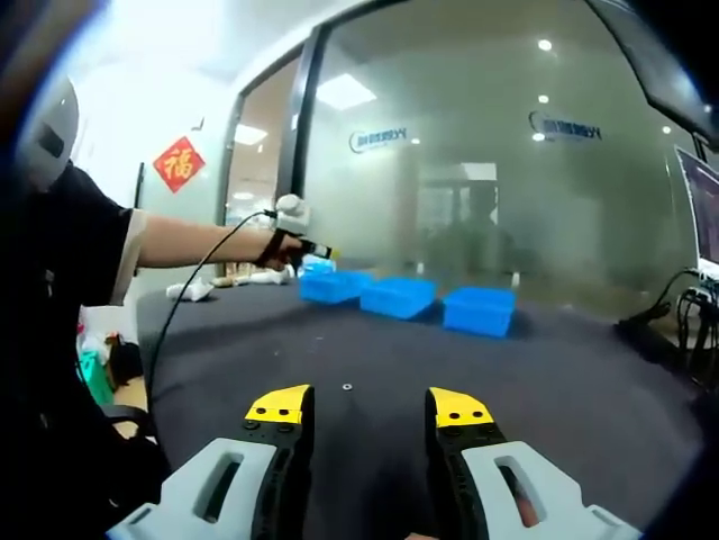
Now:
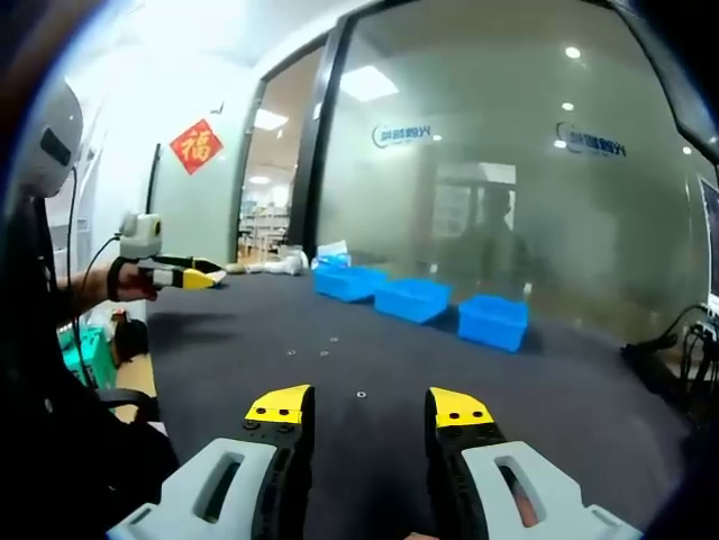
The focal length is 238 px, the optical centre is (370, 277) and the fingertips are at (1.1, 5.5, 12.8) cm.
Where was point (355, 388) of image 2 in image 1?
[342, 383]
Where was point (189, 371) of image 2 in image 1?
[181, 382]
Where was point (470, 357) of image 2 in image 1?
[458, 348]
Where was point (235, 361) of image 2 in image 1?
[225, 367]
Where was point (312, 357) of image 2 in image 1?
[301, 358]
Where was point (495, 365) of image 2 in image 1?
[485, 354]
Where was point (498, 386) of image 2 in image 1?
[488, 376]
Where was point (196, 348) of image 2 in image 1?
[187, 359]
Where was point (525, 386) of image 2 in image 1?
[515, 370]
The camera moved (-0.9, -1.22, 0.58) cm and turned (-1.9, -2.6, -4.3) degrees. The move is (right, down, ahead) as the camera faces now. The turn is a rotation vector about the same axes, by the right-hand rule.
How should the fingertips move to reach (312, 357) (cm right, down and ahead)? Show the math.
Match in image 1: (301, 358)
Lens distortion: too large to triangulate
Depth by eye: about 27.6 cm
Right of the camera: about -7.2 cm
Down from the camera: about 9.8 cm
From the fingertips = (right, down, depth) - fingertips = (-7.2, 9.8, 27.6) - (1.1, 5.5, 12.8) = (-8.3, 4.3, 14.8) cm
Between the fingers? no
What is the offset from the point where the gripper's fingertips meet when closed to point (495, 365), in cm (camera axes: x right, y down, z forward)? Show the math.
Match in image 1: (485, 354)
Lens distortion: too large to triangulate
Depth by eye: about 28.5 cm
Right of the camera: about 17.5 cm
Down from the camera: about 12.3 cm
From the fingertips = (right, down, depth) - fingertips = (17.5, 12.3, 28.5) - (1.1, 5.5, 12.8) = (16.4, 6.8, 15.7) cm
Between the fingers? no
